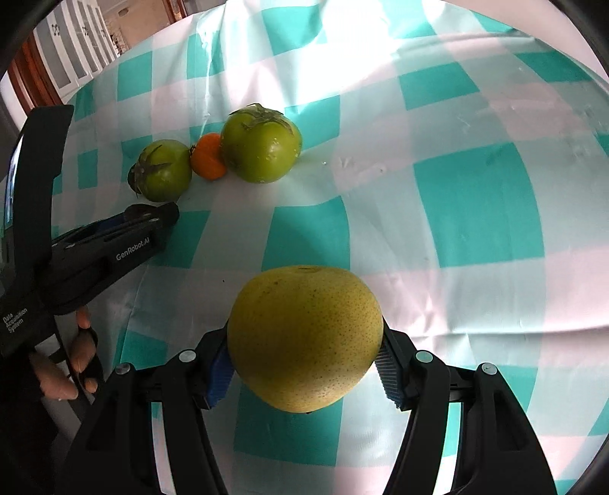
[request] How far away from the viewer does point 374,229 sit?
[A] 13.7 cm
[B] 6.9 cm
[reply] A
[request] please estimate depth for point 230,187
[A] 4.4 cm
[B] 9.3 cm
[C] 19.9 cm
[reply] C
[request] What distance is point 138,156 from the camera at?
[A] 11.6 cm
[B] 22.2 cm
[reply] B
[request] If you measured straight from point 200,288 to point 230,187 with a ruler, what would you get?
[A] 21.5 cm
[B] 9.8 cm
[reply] B
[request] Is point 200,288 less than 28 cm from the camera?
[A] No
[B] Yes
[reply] B
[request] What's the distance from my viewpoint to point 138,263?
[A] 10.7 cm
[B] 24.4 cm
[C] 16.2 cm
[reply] A
